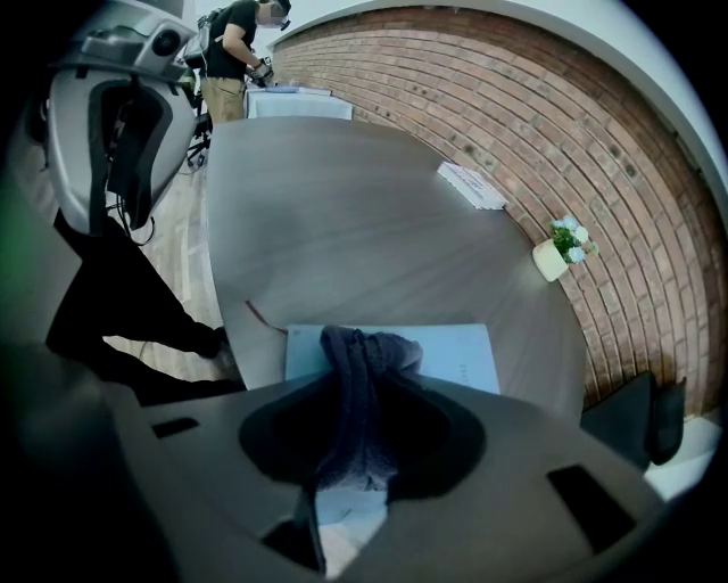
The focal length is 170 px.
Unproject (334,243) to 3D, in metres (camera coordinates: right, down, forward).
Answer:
(-0.032, -0.052, 0.187)

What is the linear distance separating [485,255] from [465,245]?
0.050 metres

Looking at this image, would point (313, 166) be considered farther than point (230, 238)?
Yes

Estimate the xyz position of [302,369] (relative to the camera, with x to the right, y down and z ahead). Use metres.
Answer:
(-0.044, 0.058, 0.114)

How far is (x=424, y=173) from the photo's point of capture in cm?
38.2

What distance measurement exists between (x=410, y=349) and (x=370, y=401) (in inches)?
1.80

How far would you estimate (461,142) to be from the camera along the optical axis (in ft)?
1.636

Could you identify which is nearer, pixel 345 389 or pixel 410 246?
pixel 345 389

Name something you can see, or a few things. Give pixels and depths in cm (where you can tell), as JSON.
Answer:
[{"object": "light blue notebook", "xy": [455, 358], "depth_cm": 15.2}, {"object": "brick wall", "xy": [535, 103]}, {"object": "dark blue cloth", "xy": [360, 362], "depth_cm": 10.1}, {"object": "grey table", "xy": [340, 216], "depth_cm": 21.0}]

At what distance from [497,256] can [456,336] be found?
0.247 metres

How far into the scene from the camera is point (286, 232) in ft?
0.575

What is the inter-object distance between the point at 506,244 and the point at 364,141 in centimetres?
46.1

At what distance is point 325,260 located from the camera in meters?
0.173

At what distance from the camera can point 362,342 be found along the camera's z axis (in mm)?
110

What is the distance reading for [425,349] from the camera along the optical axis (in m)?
0.148

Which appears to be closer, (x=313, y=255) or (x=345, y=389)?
(x=345, y=389)

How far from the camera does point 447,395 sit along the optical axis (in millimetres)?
66

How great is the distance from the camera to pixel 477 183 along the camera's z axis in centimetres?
40.4
